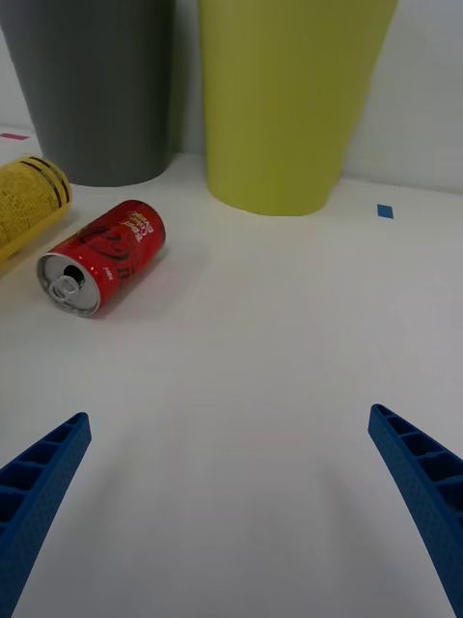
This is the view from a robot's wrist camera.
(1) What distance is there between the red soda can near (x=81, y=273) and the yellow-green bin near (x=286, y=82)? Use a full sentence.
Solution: The red soda can near (x=81, y=273) and the yellow-green bin near (x=286, y=82) sit about 0.249 m from each other.
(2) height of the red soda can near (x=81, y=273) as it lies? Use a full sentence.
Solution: As it sits, the red soda can near (x=81, y=273) is 0.053 m tall.
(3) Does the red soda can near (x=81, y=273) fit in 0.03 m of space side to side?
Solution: no
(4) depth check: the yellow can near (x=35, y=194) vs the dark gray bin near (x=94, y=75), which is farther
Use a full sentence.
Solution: As for the yellow can near (x=35, y=194) and the dark gray bin near (x=94, y=75), the farther away is the dark gray bin.
